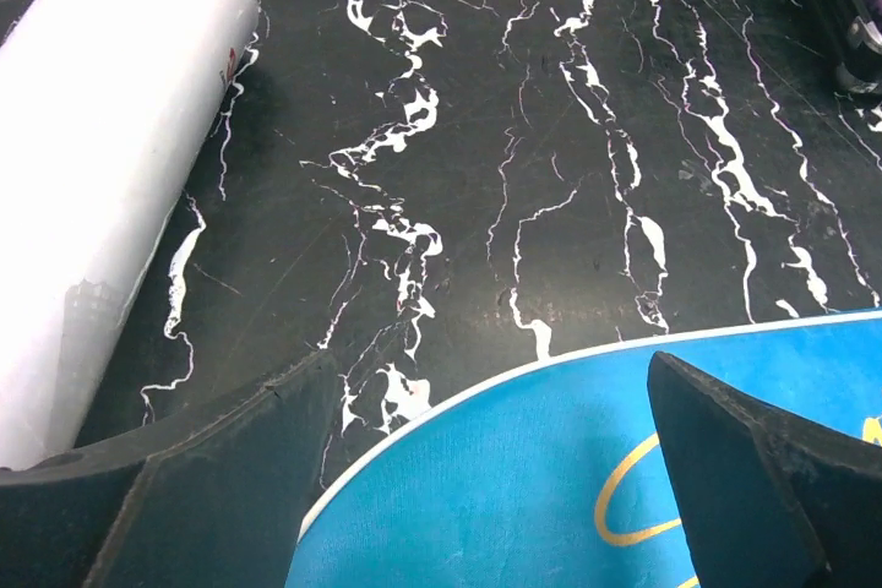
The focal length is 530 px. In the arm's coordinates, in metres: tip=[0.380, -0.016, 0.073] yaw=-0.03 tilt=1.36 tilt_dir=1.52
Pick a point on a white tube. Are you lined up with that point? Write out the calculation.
White tube: at (109, 67)
Going straight down, the gripper lands at: (482, 395)
Gap right in the picture ~ -0.133 m
Gap up in the picture ~ 0.099 m
Picture right, in the arm's axes = (cos(yaw), sin(yaw)) = (cos(-0.03), sin(-0.03)) = (1.000, -0.030)
Picture up, in the arm's axes = (-sin(yaw), cos(yaw)) = (0.030, 1.000)
Move = gap right * picture right + gap up * picture up = -0.133 * (1.000, -0.030) + 0.099 * (0.030, 1.000) = (-0.130, 0.103) m
New position = tip + move = (0.380, -0.016) + (-0.130, 0.103) = (0.250, 0.087) m
Distance to move = sqrt((-0.130)**2 + 0.103**2) = 0.166 m
Lined up (within 0.02 m)? 0.166 >= 0.02, so no
